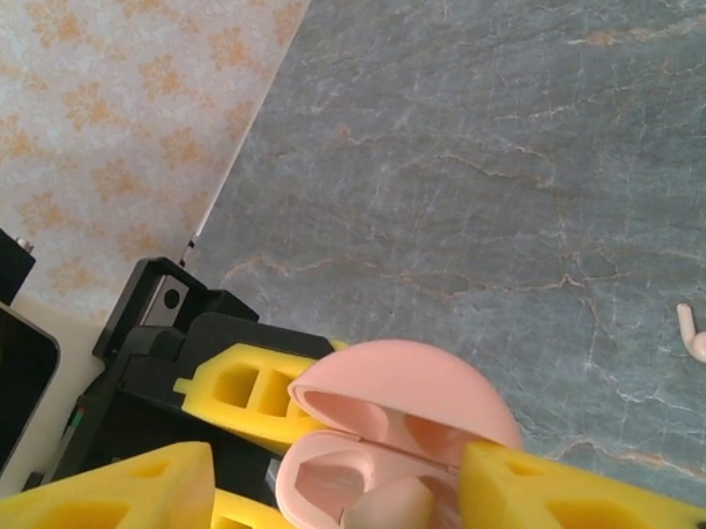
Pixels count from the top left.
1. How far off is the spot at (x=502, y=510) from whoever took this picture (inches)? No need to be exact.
approximately 3 inches
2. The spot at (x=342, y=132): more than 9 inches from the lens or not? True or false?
true
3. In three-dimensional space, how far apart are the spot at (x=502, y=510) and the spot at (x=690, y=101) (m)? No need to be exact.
approximately 0.31 metres
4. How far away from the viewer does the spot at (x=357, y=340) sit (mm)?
approximately 432 millimetres
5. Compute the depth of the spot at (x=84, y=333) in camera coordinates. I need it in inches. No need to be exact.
approximately 6 inches
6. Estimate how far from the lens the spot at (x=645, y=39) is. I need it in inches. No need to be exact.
approximately 13 inches
